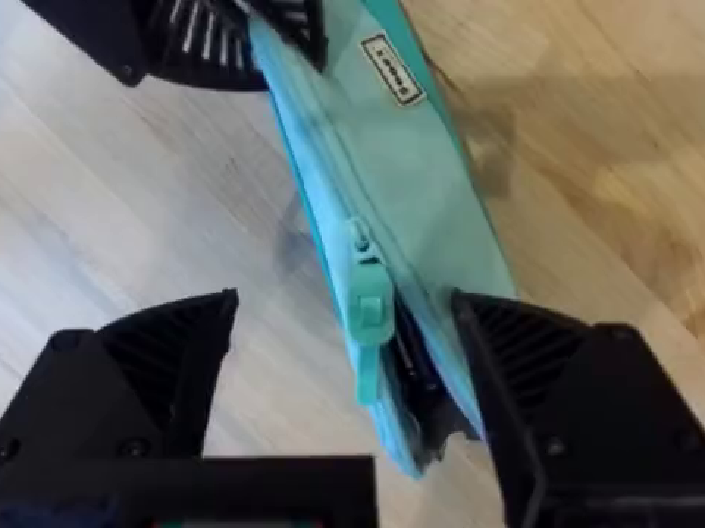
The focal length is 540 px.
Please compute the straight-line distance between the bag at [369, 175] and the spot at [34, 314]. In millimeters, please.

273 mm.

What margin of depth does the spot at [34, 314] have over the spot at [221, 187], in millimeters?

48 mm.

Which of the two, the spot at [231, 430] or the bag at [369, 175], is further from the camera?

The spot at [231, 430].

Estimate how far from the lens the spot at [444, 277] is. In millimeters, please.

222 mm.

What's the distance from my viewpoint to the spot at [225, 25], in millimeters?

196 mm.

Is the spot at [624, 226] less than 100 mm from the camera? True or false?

False.

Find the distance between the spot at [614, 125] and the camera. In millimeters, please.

263 mm.

